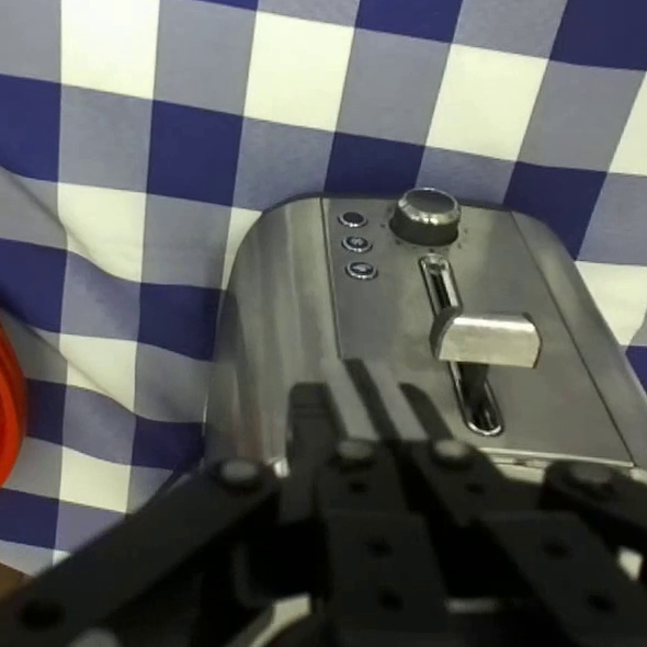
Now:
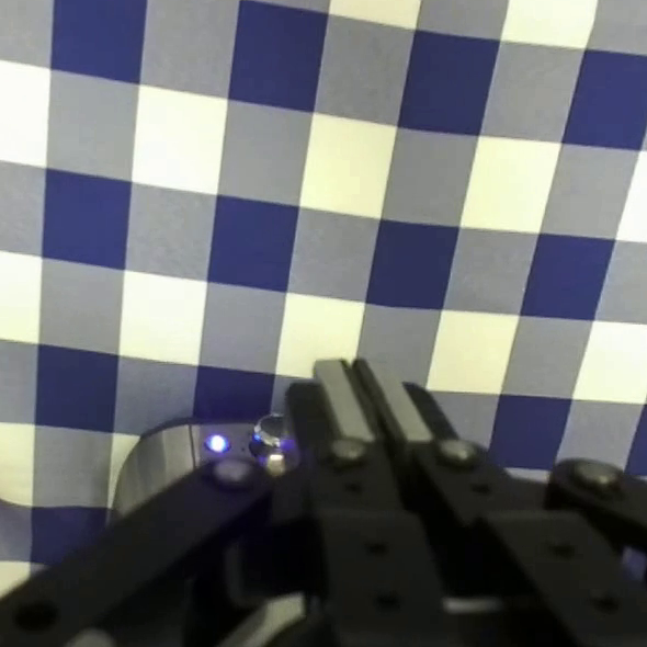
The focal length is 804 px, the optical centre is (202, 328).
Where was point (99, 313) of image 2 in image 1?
[223, 64]
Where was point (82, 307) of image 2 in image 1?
[205, 57]
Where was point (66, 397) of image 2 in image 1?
[182, 164]
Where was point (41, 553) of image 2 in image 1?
[149, 332]
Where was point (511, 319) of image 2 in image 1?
out of view
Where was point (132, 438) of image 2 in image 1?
[252, 213]
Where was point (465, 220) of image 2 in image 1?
out of view
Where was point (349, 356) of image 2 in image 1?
[518, 128]
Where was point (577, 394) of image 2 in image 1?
out of view
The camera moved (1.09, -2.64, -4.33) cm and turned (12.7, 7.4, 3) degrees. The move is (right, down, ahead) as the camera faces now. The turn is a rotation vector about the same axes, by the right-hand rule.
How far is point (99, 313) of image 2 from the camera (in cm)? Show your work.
Match in image 1: (223, 64)
Lens distortion: small
With the camera's turn undone = (223, 64) rotated by (-12.7, -7.4, -3) degrees = (111, 252)
Parallax in y = 252 − 313 = -61 px
Pixels from centre = 252 − 328 = -76 px
Depth = (focal length × move down − pixels from centre × move ahead) / parallax = (804 × (-2.64) − (-76) × (-4.33)) / (-61) = (-2122.56 − 329.08) / (-61) = -2451.64 / (-61) = 40.2 cm
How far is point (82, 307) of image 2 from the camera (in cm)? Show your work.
Match in image 1: (205, 57)
Lens distortion: small
With the camera's turn undone = (205, 57) rotated by (-12.7, -7.4, -3) degrees = (93, 246)
Parallax in y = 246 − 307 = -61 px
Pixels from centre = 246 − 328 = -82 px
Depth = (focal length × move down − pixels from centre × move ahead) / parallax = (804 × (-2.64) − (-82) × (-4.33)) / (-61) = (-2122.56 − 355.06) / (-61) = -2477.62 / (-61) = 40.6 cm
